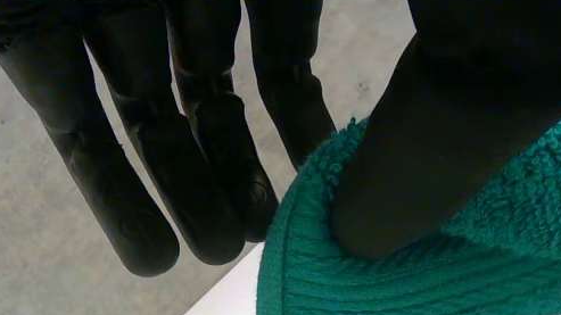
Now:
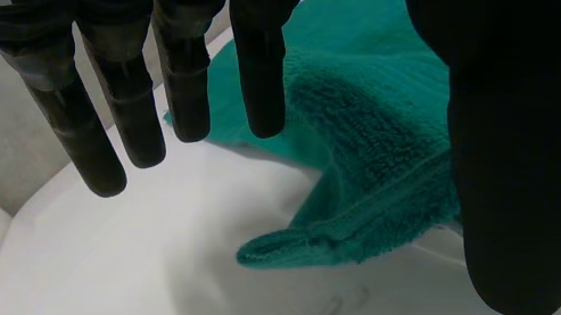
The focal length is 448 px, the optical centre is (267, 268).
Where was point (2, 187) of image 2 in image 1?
out of view
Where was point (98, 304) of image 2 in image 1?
out of view
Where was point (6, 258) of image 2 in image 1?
out of view
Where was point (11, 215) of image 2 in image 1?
out of view
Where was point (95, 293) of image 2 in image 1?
out of view
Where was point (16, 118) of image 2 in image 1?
out of view
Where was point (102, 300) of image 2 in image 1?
out of view
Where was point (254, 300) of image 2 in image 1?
out of view
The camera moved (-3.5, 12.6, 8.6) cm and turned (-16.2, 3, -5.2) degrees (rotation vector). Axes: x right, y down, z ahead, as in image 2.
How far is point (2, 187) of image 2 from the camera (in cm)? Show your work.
In image 1: out of view, so can't triangulate
Estimated depth ≈ 62.1 cm
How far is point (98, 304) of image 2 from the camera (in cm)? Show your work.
In image 1: out of view, so can't triangulate
Estimated depth ≈ 25.1 cm
